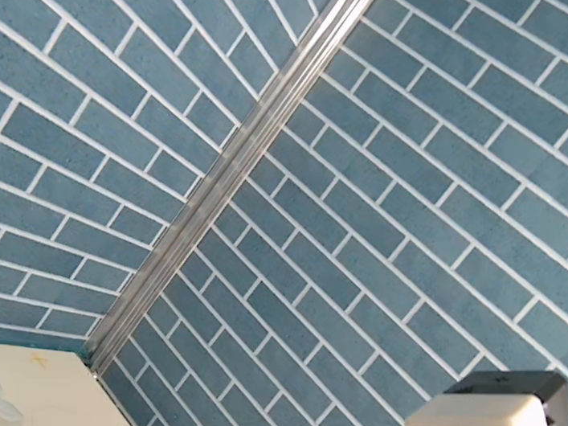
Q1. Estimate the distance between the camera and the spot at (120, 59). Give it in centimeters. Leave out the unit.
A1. 60.5

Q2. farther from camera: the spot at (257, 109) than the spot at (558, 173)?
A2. Yes.

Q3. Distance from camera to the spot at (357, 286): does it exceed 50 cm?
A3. Yes.

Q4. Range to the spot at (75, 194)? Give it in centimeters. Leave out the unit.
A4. 65.0

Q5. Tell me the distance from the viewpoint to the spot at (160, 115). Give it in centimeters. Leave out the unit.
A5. 68.3

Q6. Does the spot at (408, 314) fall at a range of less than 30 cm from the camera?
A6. No.

